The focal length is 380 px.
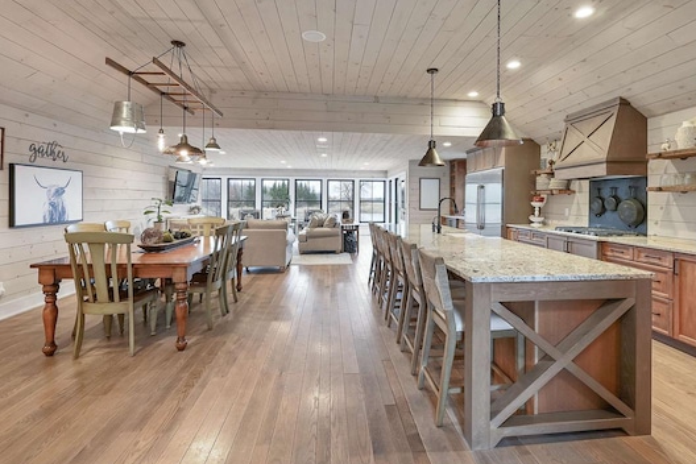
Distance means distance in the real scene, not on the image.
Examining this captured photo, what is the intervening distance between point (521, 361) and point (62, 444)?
2487 mm

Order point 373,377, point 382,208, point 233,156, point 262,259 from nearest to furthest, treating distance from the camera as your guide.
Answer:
point 373,377
point 262,259
point 233,156
point 382,208

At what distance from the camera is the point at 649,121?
12.9ft

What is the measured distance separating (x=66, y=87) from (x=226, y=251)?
246 centimetres

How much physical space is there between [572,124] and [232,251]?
14.7 ft

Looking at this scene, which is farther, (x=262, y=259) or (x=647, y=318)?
(x=262, y=259)

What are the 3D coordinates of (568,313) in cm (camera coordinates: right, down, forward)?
(122, 44, 204)

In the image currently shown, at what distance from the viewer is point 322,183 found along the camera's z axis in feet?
42.8

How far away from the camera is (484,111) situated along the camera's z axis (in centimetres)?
555

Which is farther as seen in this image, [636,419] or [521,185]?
[521,185]

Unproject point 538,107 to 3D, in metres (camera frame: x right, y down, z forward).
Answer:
(2.57, -1.68, 4.88)

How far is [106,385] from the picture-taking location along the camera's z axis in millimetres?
2670

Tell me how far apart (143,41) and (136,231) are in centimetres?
387

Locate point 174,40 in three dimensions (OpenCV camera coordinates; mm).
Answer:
(-1638, -1829, 3616)

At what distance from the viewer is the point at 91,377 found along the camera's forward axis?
2.78 m

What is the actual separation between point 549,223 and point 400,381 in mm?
4352

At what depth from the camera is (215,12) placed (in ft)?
10.2

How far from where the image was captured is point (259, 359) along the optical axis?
3.07 metres

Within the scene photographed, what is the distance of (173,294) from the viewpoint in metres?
4.32

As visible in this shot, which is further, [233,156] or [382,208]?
[382,208]

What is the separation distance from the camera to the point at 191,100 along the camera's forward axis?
462 centimetres

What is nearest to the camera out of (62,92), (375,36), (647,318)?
(647,318)

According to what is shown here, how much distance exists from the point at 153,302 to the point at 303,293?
1.95 metres
